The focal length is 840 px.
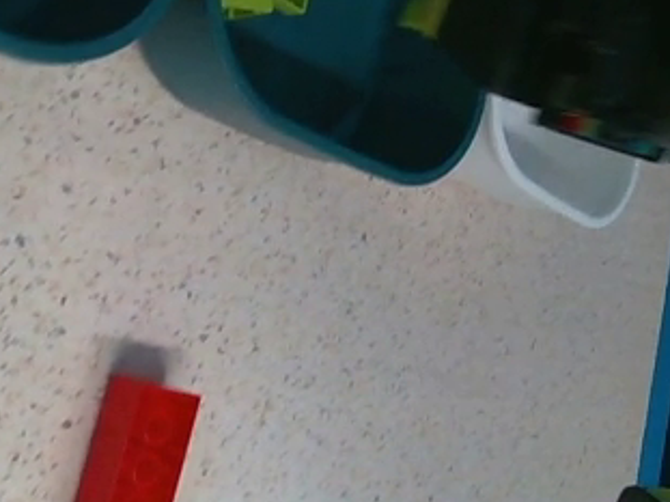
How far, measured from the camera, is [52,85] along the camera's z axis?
29.6 cm

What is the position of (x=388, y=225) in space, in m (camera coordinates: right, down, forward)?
(0.028, -0.014, 0.447)

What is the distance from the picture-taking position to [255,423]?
39.0 cm

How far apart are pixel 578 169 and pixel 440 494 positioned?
21.1 centimetres

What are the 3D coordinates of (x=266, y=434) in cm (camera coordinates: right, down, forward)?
(-3.3, 8.6, 39.5)

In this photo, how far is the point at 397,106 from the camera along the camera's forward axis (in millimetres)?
404

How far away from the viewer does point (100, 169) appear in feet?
1.03

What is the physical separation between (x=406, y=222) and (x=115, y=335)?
0.611ft

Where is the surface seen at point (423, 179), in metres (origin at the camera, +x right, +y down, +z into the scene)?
(0.037, -0.030, 0.358)

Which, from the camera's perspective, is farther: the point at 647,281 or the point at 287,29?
the point at 647,281

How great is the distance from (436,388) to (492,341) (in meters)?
0.06

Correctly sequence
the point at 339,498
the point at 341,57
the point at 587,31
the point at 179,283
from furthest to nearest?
the point at 339,498, the point at 341,57, the point at 179,283, the point at 587,31

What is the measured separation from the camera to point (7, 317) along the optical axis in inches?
11.53

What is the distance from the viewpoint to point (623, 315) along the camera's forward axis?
2.198ft

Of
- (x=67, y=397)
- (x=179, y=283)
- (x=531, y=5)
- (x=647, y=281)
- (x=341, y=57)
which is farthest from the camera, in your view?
(x=647, y=281)

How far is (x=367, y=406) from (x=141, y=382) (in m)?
0.16

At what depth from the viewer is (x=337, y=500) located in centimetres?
43.8

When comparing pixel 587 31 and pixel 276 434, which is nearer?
pixel 587 31

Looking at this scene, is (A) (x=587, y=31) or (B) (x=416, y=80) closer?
(A) (x=587, y=31)

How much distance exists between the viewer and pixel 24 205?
0.962 feet

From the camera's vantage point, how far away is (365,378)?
44.5cm

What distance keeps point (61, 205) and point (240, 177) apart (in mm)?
89
